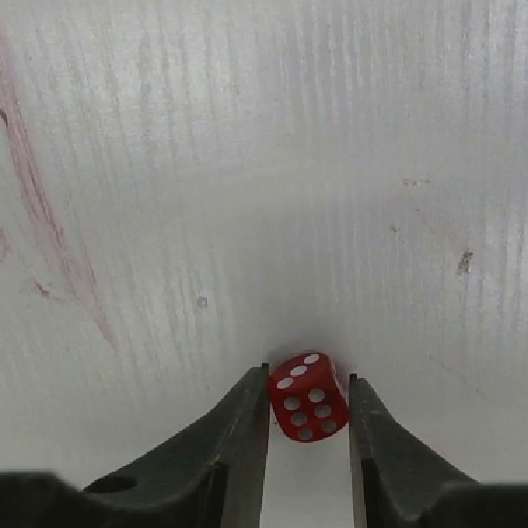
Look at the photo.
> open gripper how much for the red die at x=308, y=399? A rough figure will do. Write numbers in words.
Two centimetres
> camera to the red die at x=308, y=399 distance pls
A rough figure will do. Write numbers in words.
Fourteen centimetres
